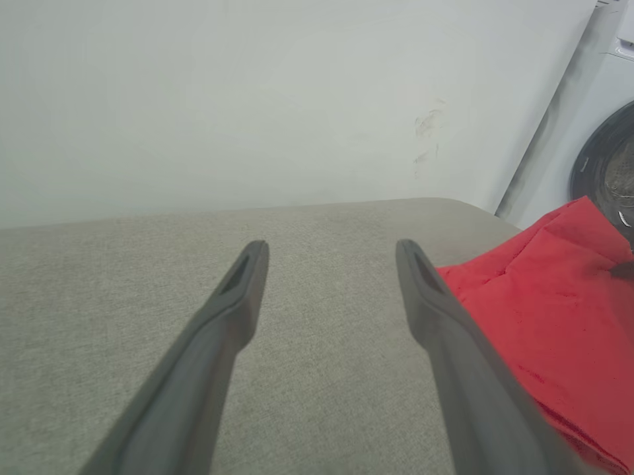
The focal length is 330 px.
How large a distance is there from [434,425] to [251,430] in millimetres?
116

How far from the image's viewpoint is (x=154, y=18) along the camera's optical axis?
43.7 centimetres

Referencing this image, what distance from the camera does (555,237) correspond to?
32.6cm

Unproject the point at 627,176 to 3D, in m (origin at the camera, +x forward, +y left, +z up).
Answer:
(0.920, -0.983, 0.192)

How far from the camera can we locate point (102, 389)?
0.195m

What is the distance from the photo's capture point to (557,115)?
96.8 centimetres

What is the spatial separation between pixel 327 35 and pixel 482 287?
0.490 m

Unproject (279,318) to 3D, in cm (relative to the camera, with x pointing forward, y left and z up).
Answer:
(26.4, 2.9, -6.4)

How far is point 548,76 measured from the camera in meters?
0.922

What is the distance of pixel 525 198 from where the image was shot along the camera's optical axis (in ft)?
3.616

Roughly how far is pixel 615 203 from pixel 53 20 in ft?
4.688

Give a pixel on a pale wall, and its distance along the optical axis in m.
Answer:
[185,98], 0.505 m

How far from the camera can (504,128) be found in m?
0.945

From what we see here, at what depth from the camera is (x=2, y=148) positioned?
17.20 inches

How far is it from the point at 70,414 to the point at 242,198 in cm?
49.0

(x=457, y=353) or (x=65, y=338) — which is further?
(x=65, y=338)

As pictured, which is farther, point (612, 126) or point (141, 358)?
point (612, 126)

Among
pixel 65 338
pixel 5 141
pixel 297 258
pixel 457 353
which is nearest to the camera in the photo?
pixel 457 353
